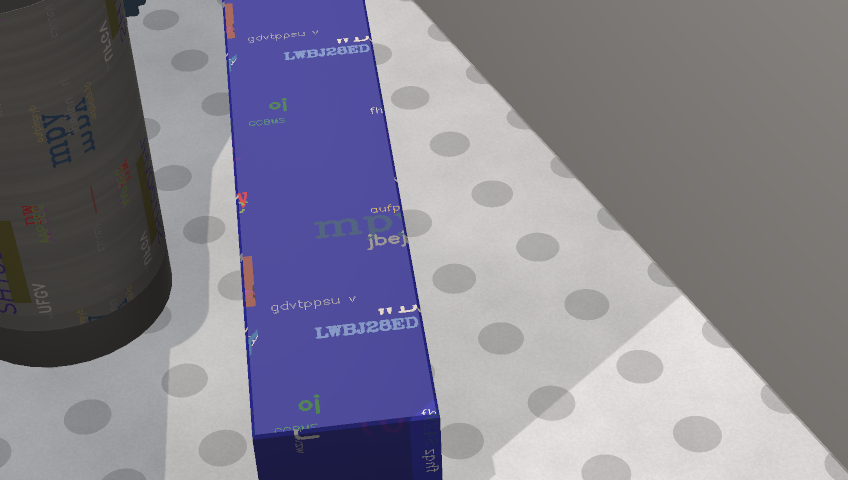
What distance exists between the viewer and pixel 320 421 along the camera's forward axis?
16.66 inches

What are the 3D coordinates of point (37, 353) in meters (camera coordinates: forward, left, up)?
(0.492, 0.111, -0.033)

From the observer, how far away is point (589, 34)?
1.07 m

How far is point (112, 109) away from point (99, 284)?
0.181 feet

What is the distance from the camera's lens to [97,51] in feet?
1.45

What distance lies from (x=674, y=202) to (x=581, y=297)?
1.776 ft

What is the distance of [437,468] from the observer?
0.44m

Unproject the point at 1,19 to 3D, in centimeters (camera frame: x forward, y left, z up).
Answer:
(41.7, 10.3, 5.4)

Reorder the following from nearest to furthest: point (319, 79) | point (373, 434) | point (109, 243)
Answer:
point (373, 434) → point (109, 243) → point (319, 79)

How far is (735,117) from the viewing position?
3.086ft

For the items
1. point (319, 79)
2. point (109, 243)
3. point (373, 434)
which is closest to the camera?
point (373, 434)

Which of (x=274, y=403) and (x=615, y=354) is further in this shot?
(x=615, y=354)

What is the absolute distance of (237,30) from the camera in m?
0.55

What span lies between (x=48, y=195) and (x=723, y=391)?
0.19 meters

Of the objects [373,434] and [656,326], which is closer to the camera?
[373,434]

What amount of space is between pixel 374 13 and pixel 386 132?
0.419ft

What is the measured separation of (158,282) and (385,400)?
0.11 m

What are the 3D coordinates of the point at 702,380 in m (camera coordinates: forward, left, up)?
(0.483, -0.079, -0.040)

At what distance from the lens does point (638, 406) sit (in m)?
0.48

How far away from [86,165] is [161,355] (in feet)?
0.23

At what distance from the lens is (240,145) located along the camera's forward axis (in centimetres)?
50.6

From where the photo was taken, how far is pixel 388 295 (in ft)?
1.50

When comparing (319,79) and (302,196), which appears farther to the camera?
(319,79)
